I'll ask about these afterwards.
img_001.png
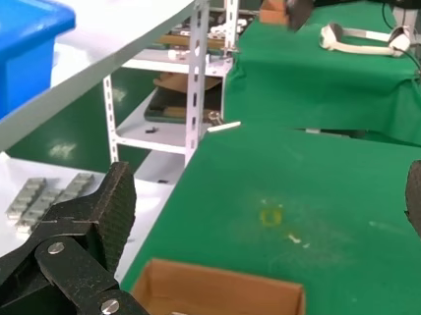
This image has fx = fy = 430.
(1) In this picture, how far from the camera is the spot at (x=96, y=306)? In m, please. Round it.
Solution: 0.09 meters
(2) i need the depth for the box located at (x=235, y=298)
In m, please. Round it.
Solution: 0.49 meters
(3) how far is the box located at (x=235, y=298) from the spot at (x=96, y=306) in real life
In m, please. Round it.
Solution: 0.43 meters
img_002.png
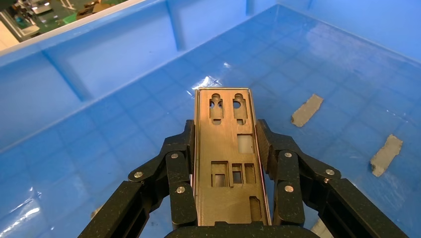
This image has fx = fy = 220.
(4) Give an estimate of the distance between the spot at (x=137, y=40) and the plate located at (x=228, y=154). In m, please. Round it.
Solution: 0.16 meters
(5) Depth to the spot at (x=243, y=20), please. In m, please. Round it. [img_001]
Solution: 1.63 meters
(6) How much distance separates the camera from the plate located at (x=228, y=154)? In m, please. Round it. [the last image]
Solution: 0.15 meters
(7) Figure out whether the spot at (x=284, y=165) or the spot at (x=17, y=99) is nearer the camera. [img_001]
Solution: The spot at (x=17, y=99)
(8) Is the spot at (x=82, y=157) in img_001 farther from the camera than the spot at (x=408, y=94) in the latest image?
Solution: Yes
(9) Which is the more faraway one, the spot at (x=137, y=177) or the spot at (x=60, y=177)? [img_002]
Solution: The spot at (x=60, y=177)
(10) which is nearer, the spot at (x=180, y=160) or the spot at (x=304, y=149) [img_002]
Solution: The spot at (x=180, y=160)
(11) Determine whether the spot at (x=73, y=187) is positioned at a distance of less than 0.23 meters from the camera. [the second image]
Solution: Yes
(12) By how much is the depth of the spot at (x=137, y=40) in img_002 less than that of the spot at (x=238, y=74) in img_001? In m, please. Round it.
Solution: 1.15 meters
